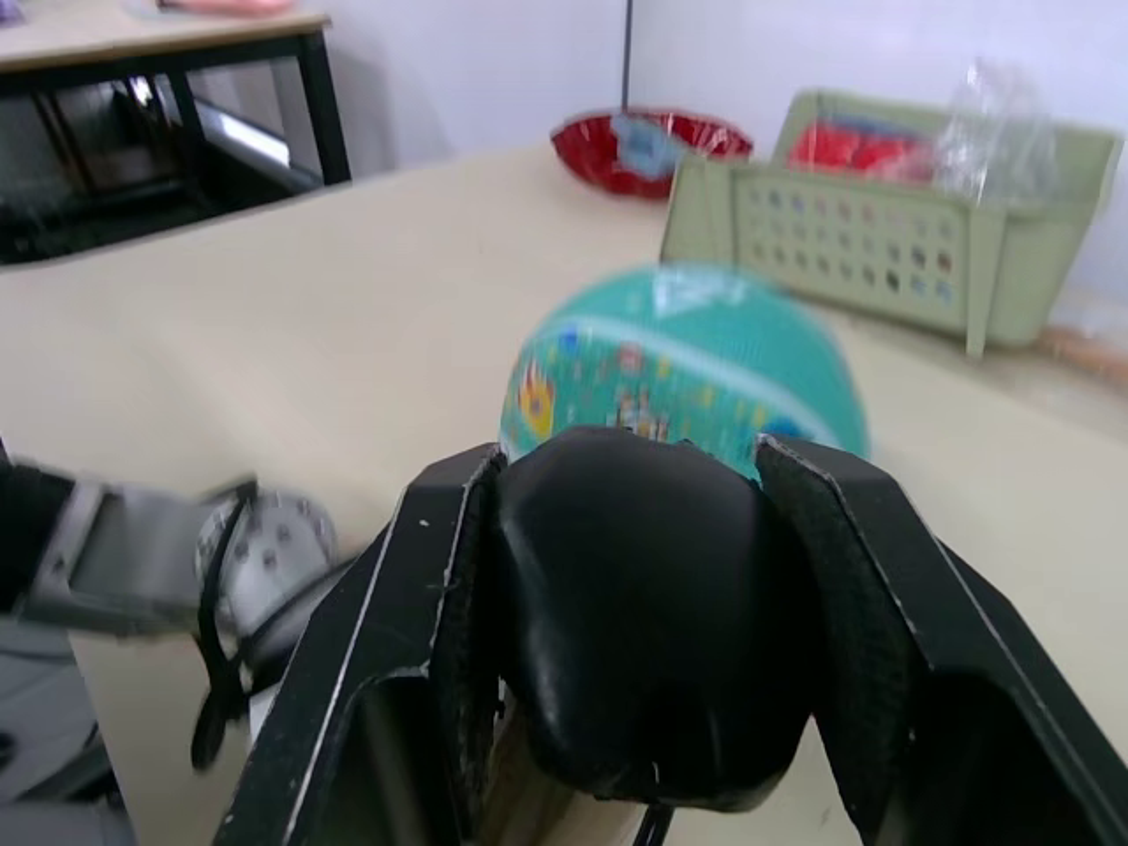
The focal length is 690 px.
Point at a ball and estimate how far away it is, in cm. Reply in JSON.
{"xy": [688, 362], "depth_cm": 27.5}
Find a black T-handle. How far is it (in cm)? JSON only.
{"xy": [644, 617], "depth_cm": 6.6}
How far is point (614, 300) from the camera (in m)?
0.30
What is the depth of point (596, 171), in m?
0.77
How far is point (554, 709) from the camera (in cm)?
6.3
